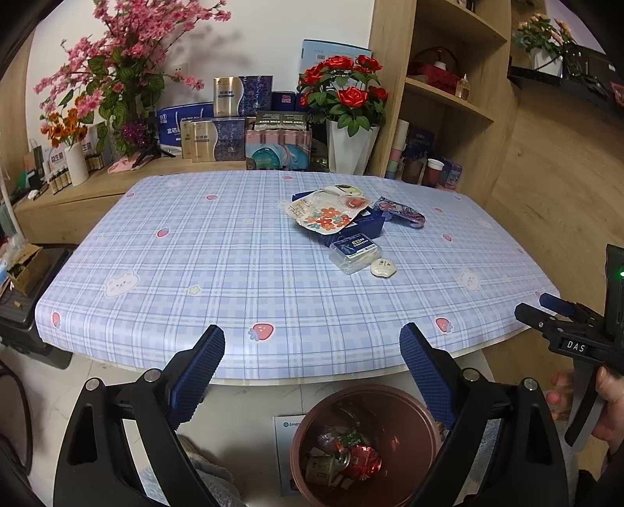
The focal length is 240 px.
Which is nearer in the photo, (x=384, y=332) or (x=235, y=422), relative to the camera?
(x=384, y=332)

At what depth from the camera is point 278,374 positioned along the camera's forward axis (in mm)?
253

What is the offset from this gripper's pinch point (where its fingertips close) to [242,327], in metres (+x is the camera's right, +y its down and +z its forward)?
(-0.082, 0.049, 0.146)

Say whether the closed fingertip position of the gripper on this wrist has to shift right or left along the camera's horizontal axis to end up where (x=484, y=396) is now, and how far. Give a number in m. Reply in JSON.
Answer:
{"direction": "right", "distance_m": 0.056}

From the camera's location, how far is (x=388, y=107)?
2.043 feet

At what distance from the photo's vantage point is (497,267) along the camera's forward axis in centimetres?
44.2

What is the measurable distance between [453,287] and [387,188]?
0.403 meters

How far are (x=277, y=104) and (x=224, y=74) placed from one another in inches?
12.02

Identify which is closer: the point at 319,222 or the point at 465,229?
the point at 319,222

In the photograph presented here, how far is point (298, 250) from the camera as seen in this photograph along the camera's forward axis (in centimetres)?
40.4

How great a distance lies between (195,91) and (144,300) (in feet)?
3.168

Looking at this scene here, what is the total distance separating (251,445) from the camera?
507 mm

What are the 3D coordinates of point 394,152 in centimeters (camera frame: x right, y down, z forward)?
(28.6, -36.3, 72.5)

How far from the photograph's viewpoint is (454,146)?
844 mm

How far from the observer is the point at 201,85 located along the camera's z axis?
65.7 cm

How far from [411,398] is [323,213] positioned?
379mm

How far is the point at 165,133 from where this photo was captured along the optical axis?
2.572 ft

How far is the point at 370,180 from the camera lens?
711mm

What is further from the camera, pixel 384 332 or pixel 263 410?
pixel 263 410

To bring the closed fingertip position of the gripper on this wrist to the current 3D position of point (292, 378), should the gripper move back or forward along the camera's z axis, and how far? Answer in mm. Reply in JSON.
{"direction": "forward", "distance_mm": 128}

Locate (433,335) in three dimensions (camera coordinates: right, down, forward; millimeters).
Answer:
(174, 108, 296)

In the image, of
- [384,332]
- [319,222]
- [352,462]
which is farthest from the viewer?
[352,462]

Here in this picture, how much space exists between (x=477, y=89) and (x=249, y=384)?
118.6cm

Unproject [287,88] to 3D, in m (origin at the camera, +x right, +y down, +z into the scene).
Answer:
(-0.096, -0.716, 0.822)

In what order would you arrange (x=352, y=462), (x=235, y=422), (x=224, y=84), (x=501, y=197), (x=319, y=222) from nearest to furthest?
(x=319, y=222) → (x=352, y=462) → (x=235, y=422) → (x=224, y=84) → (x=501, y=197)

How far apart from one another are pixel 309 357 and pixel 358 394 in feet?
0.650

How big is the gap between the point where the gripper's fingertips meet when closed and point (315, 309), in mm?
186
